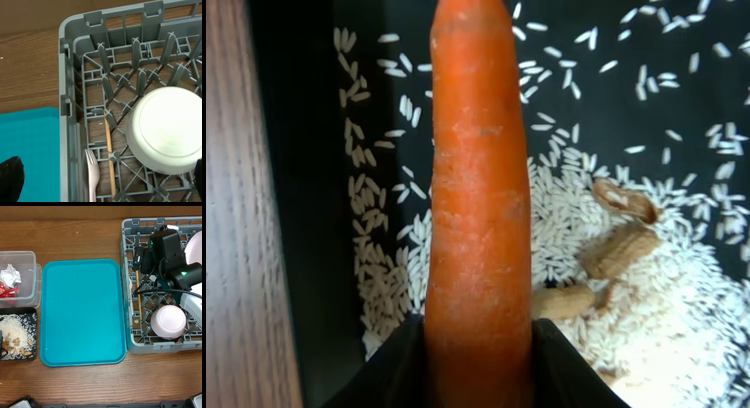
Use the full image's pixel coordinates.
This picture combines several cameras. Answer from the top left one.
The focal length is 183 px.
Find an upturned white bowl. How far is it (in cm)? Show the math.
Location: (174, 130)
Edge pixels: (140, 161), (201, 98)
Size in the image = √((201 - 140)² + (161 - 98)²) = 88 px
Real size ≈ 10.9 cm
Depth = focal length × real size / size in the image = 183 × 10.9 / 88 = 22.7 cm
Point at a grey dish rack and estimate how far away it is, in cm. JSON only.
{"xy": [69, 84], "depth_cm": 26.7}
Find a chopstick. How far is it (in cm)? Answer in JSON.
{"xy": [110, 149], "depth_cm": 28.9}
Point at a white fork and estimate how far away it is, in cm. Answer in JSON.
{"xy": [92, 174], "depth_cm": 26.2}
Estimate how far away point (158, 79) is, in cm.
32.1
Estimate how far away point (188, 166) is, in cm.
20.7
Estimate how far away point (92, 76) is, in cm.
34.9
